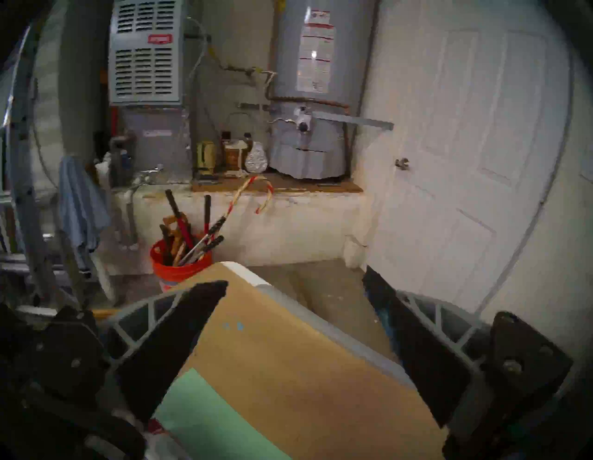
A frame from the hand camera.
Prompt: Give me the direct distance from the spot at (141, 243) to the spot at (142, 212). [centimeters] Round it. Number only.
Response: 20

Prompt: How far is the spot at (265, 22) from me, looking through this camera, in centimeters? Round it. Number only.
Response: 137

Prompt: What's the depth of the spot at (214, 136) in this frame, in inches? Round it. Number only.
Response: 60

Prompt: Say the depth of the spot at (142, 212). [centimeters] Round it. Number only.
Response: 117

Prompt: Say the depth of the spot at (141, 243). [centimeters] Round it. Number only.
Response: 125

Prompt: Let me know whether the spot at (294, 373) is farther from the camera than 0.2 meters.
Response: Yes.

